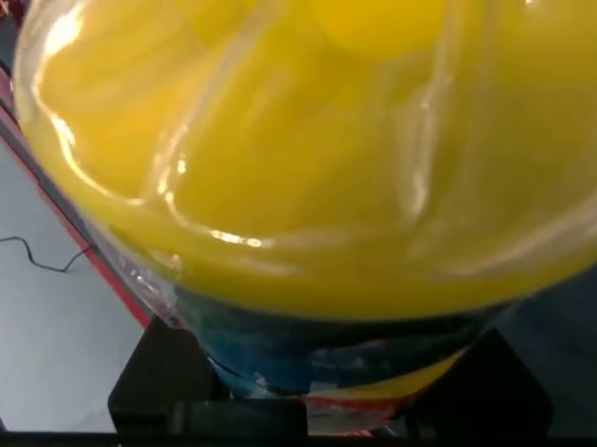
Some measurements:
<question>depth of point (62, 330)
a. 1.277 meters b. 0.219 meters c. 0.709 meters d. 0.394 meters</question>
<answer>a</answer>
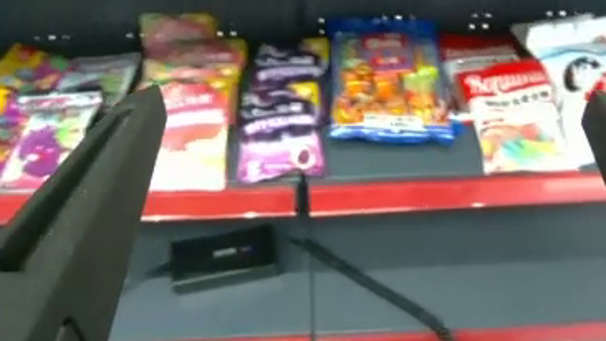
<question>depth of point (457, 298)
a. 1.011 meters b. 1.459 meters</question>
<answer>a</answer>
